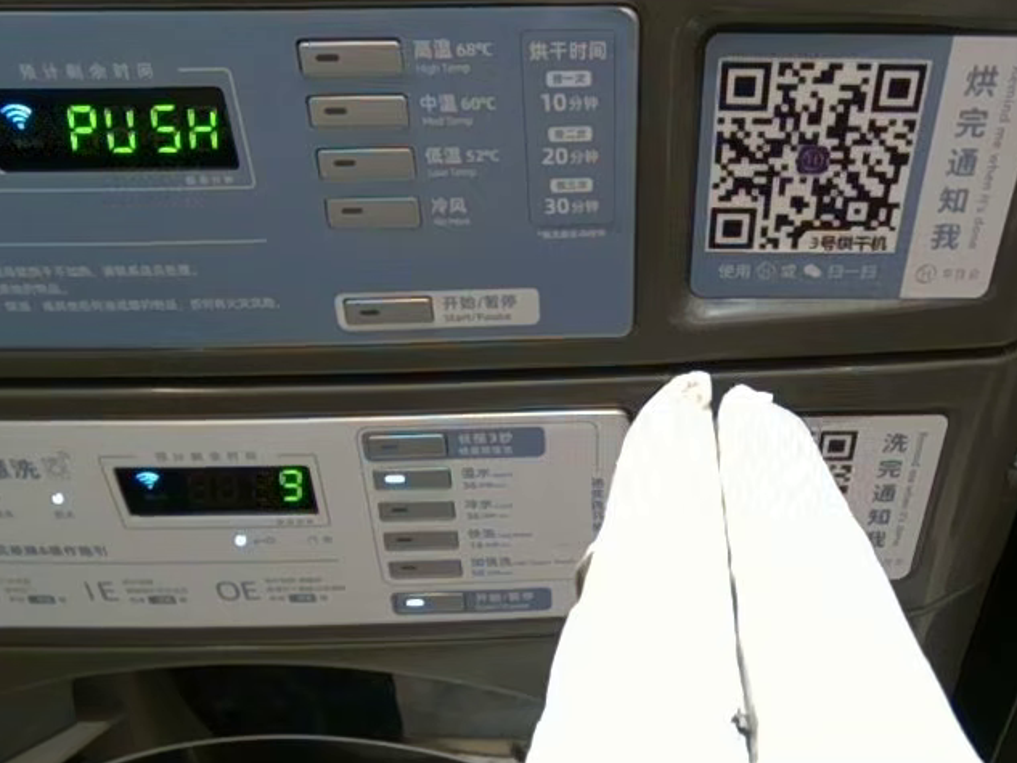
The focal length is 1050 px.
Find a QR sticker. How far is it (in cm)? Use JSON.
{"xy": [820, 118], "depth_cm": 31.2}
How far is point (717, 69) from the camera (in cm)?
30.0
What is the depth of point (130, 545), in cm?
40.4
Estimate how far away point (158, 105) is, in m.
0.295
